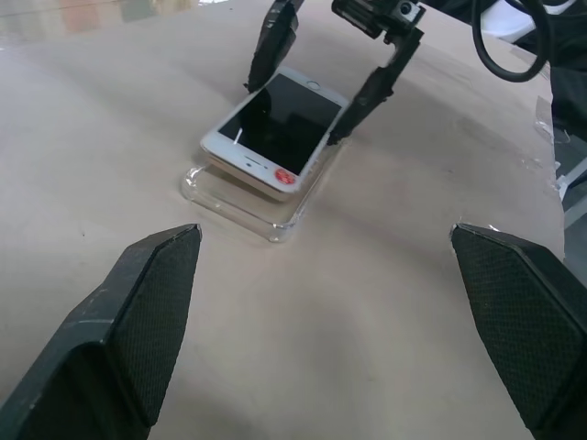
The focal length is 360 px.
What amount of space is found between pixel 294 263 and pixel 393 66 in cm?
13.4

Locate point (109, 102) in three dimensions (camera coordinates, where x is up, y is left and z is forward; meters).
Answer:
(0.066, 0.103, 0.199)

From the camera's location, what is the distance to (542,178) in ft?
0.95

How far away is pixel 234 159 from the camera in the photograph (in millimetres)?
184

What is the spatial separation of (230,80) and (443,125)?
0.578 feet

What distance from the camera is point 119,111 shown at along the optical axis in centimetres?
19.6

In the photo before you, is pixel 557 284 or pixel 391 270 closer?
pixel 557 284

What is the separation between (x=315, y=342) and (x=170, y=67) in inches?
8.00

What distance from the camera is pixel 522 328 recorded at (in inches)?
2.73

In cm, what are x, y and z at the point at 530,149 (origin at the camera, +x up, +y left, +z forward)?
(6.3, -21.1, 31.9)

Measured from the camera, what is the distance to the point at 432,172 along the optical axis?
24.5 centimetres

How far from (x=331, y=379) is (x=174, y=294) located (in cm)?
7.3

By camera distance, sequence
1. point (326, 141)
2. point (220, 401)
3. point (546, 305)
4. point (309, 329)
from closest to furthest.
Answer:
point (546, 305)
point (220, 401)
point (309, 329)
point (326, 141)

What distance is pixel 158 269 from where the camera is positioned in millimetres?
71

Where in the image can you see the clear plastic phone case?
[240, 203]

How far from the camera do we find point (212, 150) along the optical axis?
18.4 centimetres

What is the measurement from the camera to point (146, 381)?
0.07 metres

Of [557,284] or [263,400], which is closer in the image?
[557,284]
